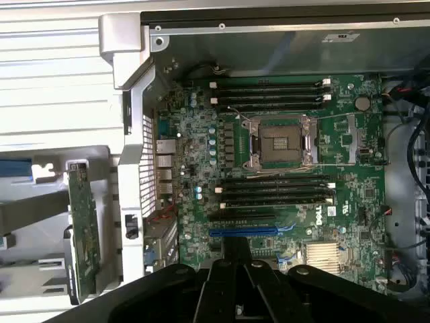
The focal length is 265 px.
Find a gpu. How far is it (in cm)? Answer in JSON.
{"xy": [84, 229], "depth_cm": 31.7}
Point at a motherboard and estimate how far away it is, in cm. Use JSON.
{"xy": [336, 169], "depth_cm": 35.6}
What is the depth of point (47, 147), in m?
0.379
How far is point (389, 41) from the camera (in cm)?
24.8
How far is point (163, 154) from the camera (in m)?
0.330
